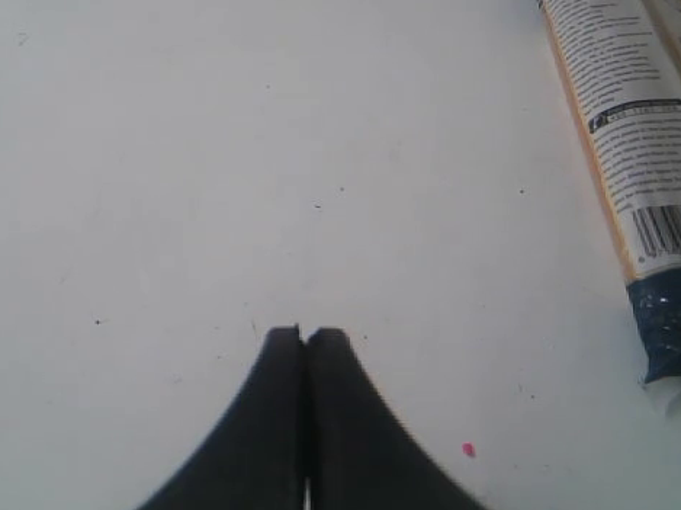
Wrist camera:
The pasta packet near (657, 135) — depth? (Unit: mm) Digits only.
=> 319
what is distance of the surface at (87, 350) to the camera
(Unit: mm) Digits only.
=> 293
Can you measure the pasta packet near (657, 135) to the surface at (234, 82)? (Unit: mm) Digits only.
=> 221
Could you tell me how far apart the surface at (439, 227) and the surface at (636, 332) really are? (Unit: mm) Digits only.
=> 88
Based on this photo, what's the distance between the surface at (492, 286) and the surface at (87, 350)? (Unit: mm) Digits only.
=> 168
